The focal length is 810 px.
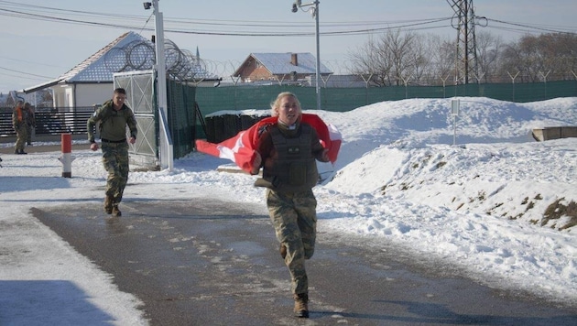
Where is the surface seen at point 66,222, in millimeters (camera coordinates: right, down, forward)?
(-3275, 885, 11906)

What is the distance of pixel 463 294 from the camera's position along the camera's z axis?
23.3ft

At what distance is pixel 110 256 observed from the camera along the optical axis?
9164 mm

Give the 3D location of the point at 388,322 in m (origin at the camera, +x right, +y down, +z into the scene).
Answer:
(0.78, 1.25, 6.29)

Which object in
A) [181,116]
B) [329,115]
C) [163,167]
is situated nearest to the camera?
[163,167]

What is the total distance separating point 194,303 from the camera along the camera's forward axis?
7.00 m

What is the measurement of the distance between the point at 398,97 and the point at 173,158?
20600mm

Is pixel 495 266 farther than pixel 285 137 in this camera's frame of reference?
Yes

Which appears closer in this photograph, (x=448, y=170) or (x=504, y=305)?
(x=504, y=305)

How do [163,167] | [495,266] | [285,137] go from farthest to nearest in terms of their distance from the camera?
[163,167], [495,266], [285,137]

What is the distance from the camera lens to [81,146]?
32.9 metres

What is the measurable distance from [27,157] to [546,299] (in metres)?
21.8

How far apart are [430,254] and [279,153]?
300 centimetres

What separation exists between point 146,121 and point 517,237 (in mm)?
13280

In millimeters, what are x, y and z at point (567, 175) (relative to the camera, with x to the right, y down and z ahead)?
(4058, 180, 11750)

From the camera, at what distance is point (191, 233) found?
1070 centimetres

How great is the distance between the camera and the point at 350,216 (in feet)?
37.8

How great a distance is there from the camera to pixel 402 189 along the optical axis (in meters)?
13.8

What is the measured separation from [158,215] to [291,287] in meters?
6.00

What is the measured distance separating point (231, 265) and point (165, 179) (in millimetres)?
9523

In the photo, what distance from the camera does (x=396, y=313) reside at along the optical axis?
258 inches

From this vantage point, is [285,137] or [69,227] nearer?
[285,137]

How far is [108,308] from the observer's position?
680 cm
